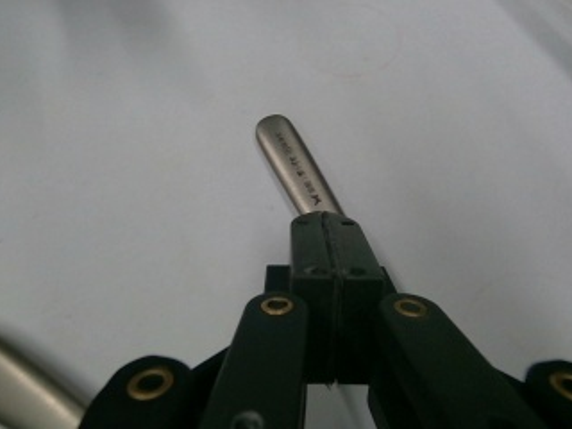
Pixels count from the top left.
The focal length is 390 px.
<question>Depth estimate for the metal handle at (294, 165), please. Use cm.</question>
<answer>Around 12.6 centimetres.</answer>
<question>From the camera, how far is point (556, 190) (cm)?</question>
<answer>I'd estimate 11.7 centimetres.</answer>
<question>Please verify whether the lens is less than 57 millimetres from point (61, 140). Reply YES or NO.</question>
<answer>NO</answer>
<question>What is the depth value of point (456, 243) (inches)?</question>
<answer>It's roughly 4.4 inches from the lens.</answer>
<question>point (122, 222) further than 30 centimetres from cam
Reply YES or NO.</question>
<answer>NO</answer>
